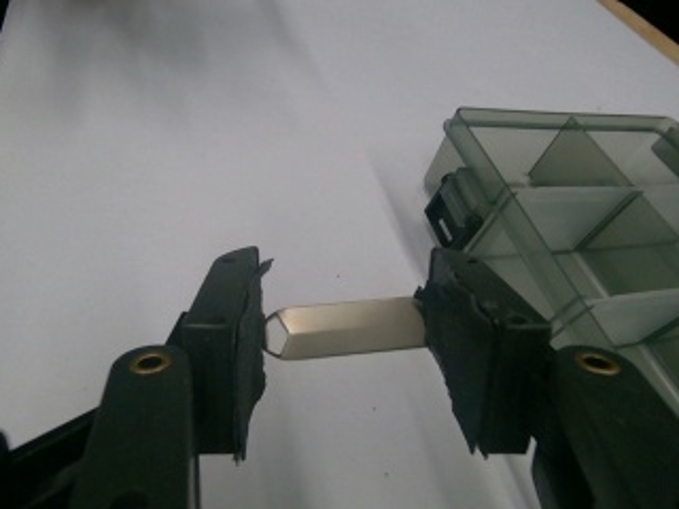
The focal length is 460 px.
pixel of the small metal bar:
[344, 325]
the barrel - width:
No barrel visible.
